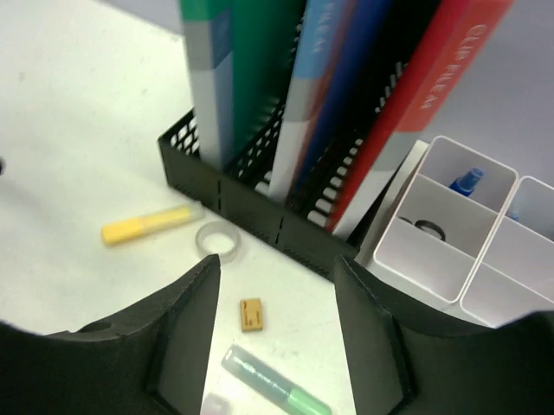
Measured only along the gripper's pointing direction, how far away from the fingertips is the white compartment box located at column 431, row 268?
11.0 cm
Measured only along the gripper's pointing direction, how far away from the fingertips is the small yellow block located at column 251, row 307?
8.4 cm
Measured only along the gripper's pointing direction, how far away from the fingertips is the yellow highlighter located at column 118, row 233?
15.6 cm
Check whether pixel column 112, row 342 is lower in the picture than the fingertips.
Yes
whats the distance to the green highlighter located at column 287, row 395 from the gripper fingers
23.3 cm
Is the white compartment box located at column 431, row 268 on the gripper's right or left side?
Right
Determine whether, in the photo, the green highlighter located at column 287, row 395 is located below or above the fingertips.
Below
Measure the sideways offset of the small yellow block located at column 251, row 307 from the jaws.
Left by 2.9 cm
